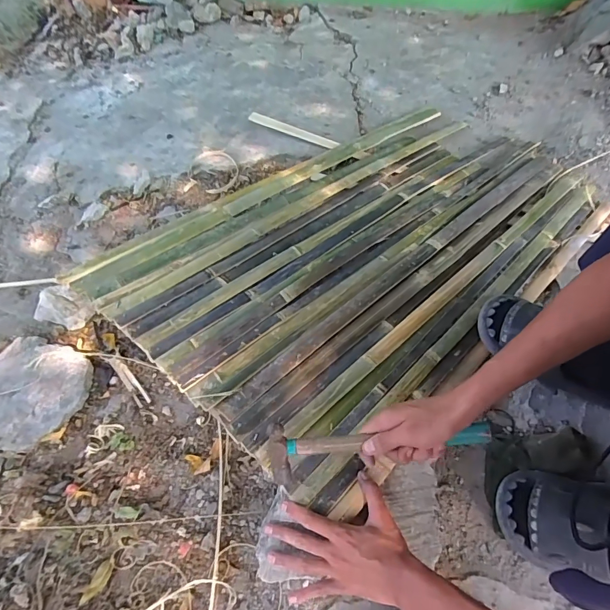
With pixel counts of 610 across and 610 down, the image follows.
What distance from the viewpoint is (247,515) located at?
600 mm

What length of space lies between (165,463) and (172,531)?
10.5 centimetres

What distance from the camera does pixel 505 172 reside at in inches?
36.75

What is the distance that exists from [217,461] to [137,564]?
17.3 centimetres

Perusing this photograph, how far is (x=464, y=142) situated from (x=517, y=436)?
2.642ft

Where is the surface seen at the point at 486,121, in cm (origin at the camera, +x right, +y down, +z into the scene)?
(53.2, -53.0, 110.5)

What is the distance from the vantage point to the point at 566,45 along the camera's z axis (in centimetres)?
119.0

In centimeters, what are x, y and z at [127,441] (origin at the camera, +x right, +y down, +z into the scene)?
(-29.3, 23.1, 67.1)

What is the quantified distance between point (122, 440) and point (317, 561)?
38.3 centimetres

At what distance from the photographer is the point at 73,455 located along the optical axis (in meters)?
0.670

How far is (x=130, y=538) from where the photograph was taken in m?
0.593

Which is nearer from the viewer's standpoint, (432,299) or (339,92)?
(432,299)

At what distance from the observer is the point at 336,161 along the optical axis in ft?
3.249

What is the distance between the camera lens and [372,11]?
150.5 centimetres

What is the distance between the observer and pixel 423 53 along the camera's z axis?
1.313 metres

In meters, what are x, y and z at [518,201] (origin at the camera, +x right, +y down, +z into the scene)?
(0.489, -0.235, 0.853)

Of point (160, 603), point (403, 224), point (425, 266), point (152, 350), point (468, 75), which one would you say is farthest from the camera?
point (468, 75)

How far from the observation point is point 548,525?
19.35 inches

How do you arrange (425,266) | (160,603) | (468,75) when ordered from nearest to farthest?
(160,603) → (425,266) → (468,75)

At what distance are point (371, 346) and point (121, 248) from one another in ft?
1.703

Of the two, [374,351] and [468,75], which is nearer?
[374,351]

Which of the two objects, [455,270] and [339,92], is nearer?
[455,270]

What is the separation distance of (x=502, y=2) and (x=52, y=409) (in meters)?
1.784
